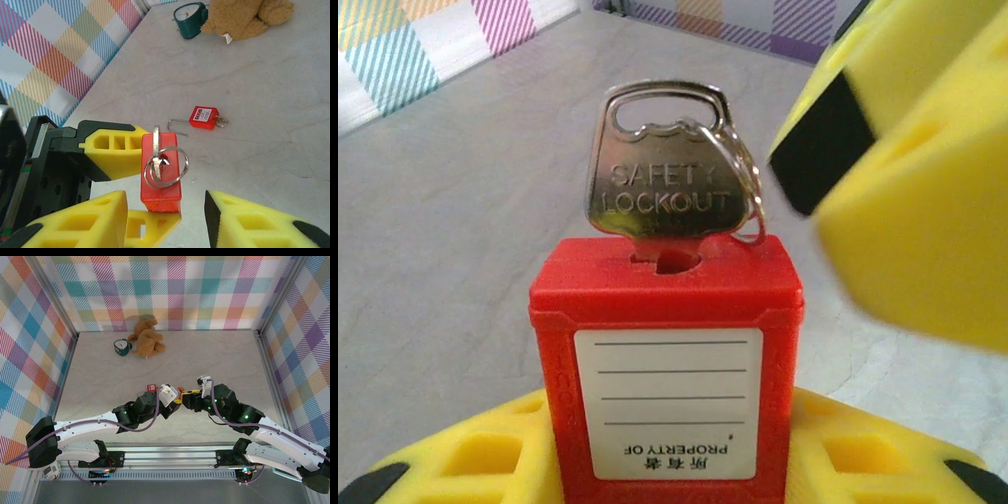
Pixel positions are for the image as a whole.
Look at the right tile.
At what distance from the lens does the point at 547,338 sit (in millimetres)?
63

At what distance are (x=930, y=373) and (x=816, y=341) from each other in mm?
73

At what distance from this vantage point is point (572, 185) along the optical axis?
44.0cm

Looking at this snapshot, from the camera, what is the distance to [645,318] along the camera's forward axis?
0.200 feet

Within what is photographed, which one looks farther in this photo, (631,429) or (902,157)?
(631,429)

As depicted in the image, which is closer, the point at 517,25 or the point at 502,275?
the point at 502,275

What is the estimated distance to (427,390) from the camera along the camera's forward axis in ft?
1.015

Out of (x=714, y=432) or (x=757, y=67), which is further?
(x=757, y=67)

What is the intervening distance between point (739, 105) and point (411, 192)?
14.22 inches

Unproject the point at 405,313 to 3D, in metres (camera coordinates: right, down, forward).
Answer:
(-0.211, 0.049, 0.353)

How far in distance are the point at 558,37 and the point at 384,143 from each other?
29.5 cm

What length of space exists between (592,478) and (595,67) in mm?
599

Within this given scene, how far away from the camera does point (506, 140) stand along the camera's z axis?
1.635 ft

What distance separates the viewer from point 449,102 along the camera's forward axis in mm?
562

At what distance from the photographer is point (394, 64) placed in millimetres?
543

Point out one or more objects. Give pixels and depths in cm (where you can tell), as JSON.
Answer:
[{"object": "small pale metal key", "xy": [661, 186], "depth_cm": 6.7}, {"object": "thin wire ring", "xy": [746, 186]}, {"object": "small red square padlock", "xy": [666, 370], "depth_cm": 6.3}]

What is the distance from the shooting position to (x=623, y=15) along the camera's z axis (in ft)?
2.519

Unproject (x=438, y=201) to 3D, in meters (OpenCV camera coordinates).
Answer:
(-0.230, -0.050, 0.439)
